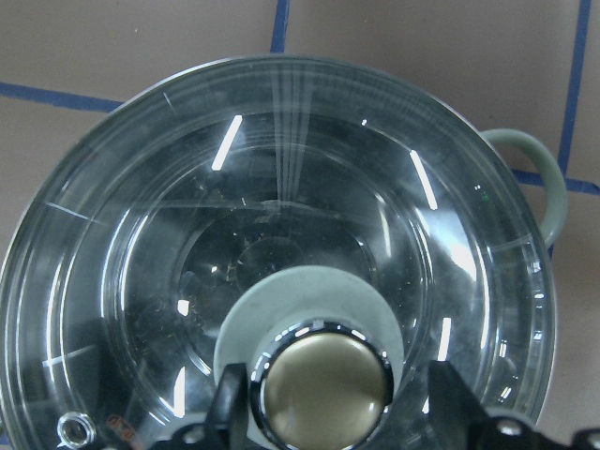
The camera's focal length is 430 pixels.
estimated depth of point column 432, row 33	32.7 centimeters.
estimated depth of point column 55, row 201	17.9 centimeters.
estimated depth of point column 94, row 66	29.6 centimeters.
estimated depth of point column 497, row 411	20.1 centimeters.
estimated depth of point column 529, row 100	34.1 centimeters.
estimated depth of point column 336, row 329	14.9 centimeters.
